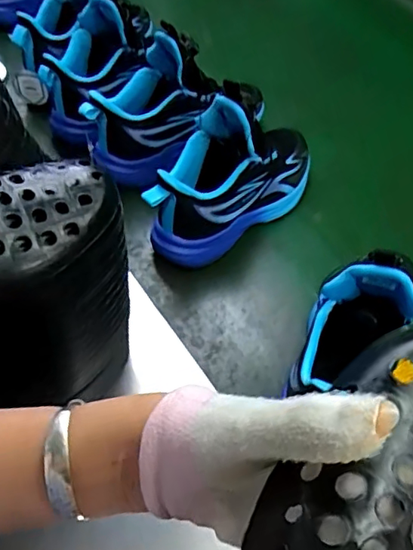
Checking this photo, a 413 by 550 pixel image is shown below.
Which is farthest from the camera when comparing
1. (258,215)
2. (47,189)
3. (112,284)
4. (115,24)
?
(115,24)

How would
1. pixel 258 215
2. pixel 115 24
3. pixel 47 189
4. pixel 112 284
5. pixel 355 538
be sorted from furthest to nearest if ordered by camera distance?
pixel 115 24 → pixel 258 215 → pixel 112 284 → pixel 47 189 → pixel 355 538

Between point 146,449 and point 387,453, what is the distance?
0.340 feet

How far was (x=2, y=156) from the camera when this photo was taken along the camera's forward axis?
399 millimetres

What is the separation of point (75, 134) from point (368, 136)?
1.280 ft

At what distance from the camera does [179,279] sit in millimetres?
625

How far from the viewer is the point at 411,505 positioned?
17.4cm

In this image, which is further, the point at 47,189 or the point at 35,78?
the point at 35,78

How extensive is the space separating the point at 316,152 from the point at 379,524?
592mm

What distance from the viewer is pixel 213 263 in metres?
0.629

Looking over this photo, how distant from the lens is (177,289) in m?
0.615

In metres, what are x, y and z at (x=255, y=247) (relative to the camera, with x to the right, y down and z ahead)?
(0.059, -0.032, 0.648)

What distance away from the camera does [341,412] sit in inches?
6.76

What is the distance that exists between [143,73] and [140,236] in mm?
204

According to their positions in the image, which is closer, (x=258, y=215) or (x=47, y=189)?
(x=47, y=189)

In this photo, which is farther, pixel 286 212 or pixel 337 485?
pixel 286 212

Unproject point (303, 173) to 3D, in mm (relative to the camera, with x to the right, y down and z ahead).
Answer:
(122, -126, 685)

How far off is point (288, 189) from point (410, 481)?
0.527m

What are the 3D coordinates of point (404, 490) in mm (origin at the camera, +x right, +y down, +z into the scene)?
(67, 72, 174)

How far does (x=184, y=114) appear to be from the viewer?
26.76 inches

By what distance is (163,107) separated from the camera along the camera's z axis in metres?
0.667

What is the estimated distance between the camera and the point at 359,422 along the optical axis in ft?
0.539

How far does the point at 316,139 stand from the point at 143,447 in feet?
1.874
